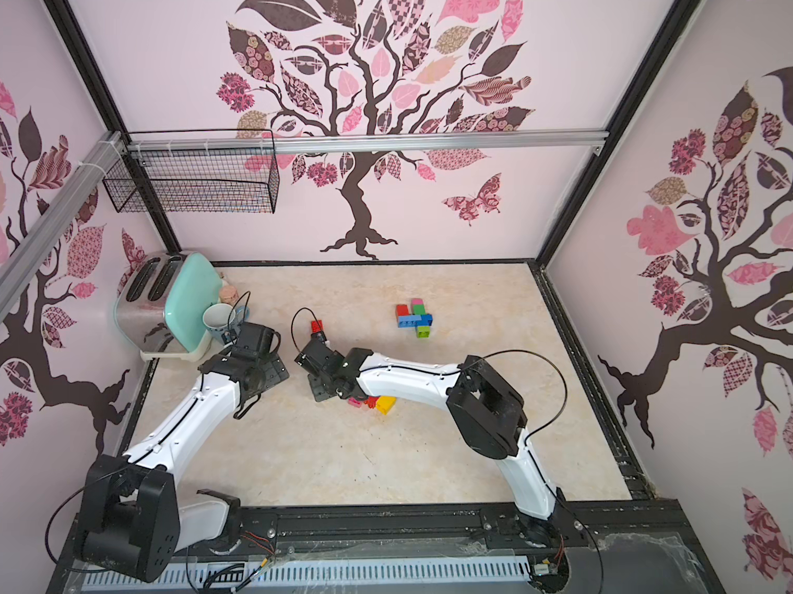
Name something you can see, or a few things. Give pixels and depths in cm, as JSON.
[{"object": "blue long lego brick", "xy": [415, 320], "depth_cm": 105.6}, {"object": "pink patterned small jar", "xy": [228, 294], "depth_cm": 101.1}, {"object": "black wire basket", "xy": [236, 171], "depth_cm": 96.0}, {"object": "mint green toaster", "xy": [161, 302], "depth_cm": 89.7}]
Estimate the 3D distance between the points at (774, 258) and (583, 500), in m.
0.556
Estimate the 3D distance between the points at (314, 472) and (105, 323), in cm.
59.5
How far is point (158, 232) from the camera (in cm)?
111.9
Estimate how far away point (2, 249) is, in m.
0.623
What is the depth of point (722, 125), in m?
0.681
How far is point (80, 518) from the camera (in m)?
0.415
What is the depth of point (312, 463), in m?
0.844
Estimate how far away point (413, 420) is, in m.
0.901
